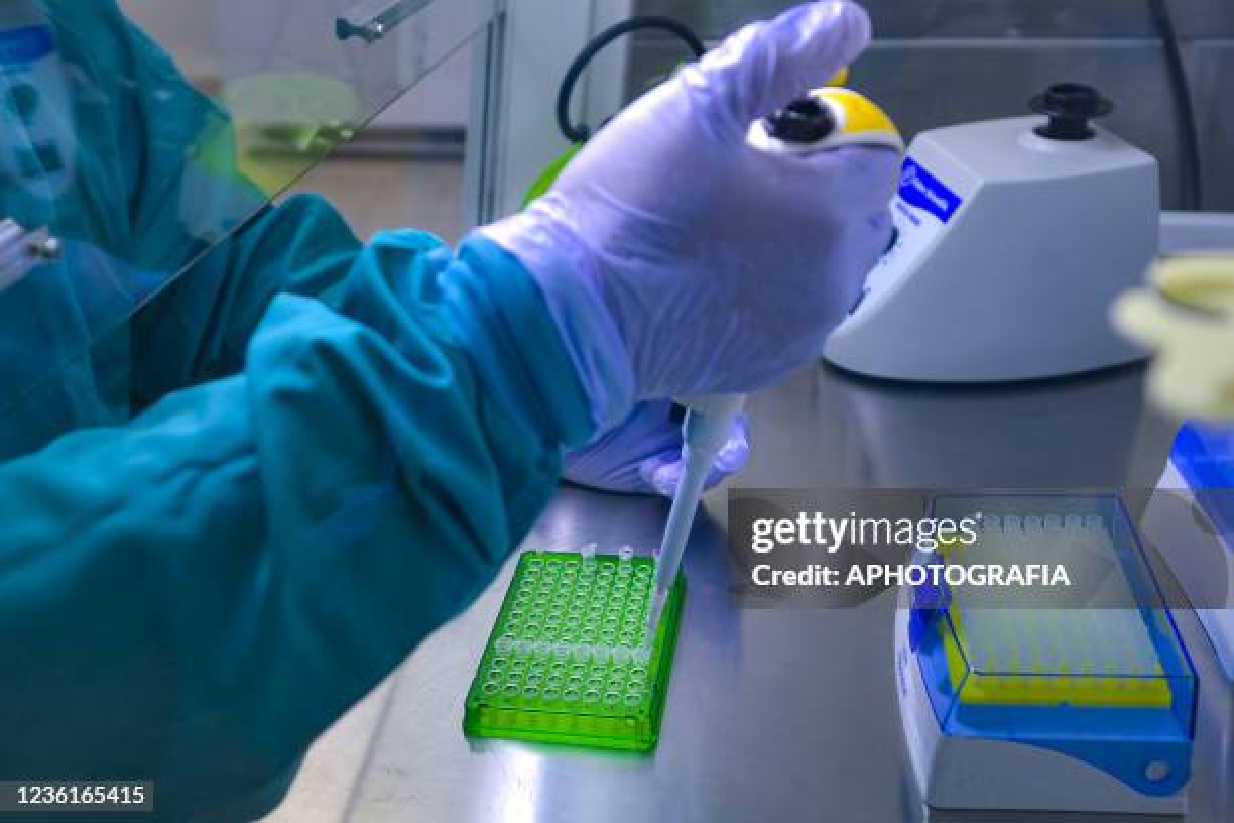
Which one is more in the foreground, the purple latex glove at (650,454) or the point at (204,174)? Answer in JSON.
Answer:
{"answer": "point at (204,174)"}
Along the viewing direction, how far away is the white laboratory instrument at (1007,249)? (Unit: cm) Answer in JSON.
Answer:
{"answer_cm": 109.9}
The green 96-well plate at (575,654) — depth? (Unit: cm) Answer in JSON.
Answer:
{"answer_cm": 90.1}
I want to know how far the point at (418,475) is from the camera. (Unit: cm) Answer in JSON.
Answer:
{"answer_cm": 69.6}
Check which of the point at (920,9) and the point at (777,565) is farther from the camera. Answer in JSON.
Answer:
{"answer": "point at (920,9)"}
